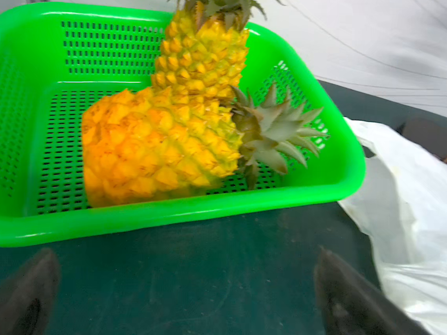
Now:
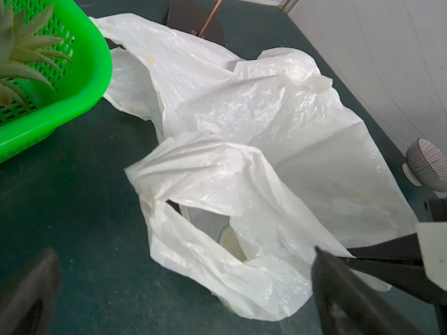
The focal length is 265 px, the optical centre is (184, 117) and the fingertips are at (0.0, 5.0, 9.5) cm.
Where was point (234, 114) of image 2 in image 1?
out of view
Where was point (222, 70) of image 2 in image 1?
out of view
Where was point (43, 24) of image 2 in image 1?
[310, 119]
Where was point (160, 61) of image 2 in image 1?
[405, 176]
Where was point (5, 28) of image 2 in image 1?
[293, 119]
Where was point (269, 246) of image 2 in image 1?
out of view
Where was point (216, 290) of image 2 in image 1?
out of view
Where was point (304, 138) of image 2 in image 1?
out of view
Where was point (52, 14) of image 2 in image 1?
[318, 114]
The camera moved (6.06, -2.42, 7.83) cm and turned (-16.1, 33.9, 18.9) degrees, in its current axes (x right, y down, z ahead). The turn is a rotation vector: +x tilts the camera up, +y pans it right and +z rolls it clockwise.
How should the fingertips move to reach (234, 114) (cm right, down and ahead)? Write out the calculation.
Match in image 1: out of view, so can't triangulate
Estimated depth ≈ 30.4 cm
Right of the camera = (x − centre x) × depth ÷ focal length = (234 − 184) × 30.4 ÷ 265 = 5.7 cm
Down from the camera = (y − centre y) × depth ÷ focal length = (114 − 117) × 30.4 ÷ 265 = -0.3 cm
Offset = (right, down, depth) − fingertips = (5.7, -0.3, 30.4) − (0.0, 5.0, 9.5) = (5.7, -5.3, 20.9) cm
Between the fingers? no
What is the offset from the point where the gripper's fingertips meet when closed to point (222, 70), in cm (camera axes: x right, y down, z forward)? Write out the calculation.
Match in image 1: out of view, so can't triangulate
Estimated depth ≈ 31.6 cm
Right of the camera ≈ 4.5 cm
Down from the camera ≈ -5.2 cm
Offset = (right, down, depth) − fingertips = (4.5, -5.2, 31.6) − (0.0, 5.0, 9.5) = (4.5, -10.2, 22.1) cm
Between the fingers? no
